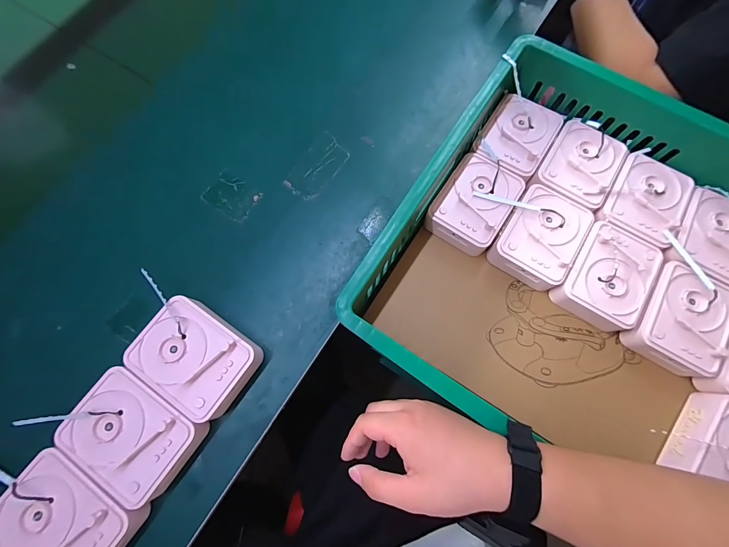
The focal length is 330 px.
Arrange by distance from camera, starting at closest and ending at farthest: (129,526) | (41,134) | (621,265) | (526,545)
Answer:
1. (526,545)
2. (129,526)
3. (621,265)
4. (41,134)

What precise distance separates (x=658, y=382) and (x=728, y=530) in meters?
0.24

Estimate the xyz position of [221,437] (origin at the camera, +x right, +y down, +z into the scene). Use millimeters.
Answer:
(-166, 191, 389)

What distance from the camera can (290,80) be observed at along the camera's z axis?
20.06 inches

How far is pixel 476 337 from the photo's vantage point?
0.45m

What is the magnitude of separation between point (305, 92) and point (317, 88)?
21mm

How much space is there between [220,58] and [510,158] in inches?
18.04

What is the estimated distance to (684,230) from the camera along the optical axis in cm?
45.0

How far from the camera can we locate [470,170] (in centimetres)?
47.9

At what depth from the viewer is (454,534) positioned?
0.47 metres

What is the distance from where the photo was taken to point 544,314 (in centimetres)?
46.2

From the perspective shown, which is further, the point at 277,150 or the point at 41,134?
the point at 41,134

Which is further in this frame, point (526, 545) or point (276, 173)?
point (276, 173)

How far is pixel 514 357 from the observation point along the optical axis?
0.45 metres

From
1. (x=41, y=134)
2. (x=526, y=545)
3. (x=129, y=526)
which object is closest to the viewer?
(x=526, y=545)

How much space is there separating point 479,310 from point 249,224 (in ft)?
1.12

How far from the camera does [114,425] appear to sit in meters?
0.35

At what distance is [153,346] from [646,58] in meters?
0.74

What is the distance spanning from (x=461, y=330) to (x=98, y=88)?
747mm

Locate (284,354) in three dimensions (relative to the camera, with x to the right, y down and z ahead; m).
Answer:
(-0.099, 0.101, 0.413)

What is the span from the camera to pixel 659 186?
0.47 metres

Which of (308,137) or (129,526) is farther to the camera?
(308,137)

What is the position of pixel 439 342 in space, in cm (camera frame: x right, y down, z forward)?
(10.1, 9.3, 45.2)
